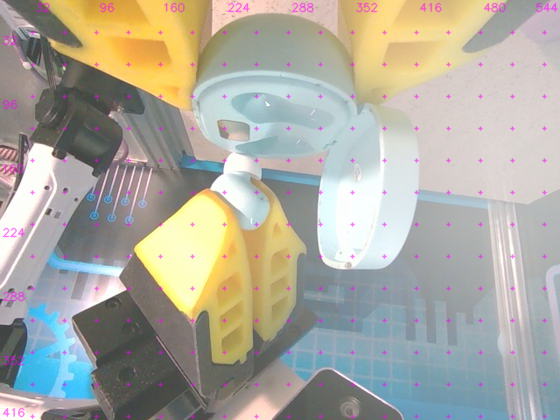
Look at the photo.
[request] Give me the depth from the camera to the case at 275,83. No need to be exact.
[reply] 7 cm
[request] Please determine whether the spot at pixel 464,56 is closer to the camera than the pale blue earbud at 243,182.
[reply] yes
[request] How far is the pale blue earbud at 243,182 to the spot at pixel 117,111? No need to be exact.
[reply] 52 cm
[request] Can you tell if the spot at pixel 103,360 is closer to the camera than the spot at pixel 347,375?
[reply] yes
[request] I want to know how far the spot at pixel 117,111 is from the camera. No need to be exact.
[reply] 54 cm
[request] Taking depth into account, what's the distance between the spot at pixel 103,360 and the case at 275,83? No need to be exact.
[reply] 13 cm
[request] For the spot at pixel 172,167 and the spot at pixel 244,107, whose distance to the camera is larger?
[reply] the spot at pixel 172,167
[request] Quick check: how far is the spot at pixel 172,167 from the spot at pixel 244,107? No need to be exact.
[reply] 70 cm
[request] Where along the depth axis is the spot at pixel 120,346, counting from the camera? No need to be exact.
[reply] 14 cm
